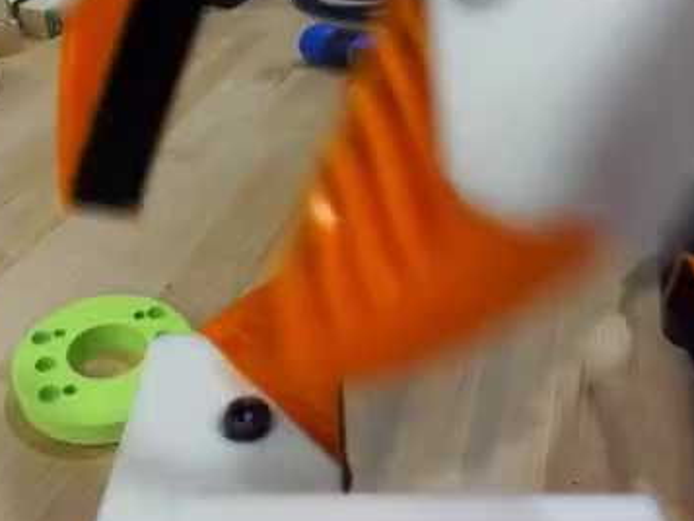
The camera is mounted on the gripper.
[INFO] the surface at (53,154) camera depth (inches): 21
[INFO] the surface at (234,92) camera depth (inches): 25
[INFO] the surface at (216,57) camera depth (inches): 27
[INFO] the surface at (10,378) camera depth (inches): 14
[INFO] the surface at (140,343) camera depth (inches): 14
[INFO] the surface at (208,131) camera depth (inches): 23
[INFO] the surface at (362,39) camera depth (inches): 26
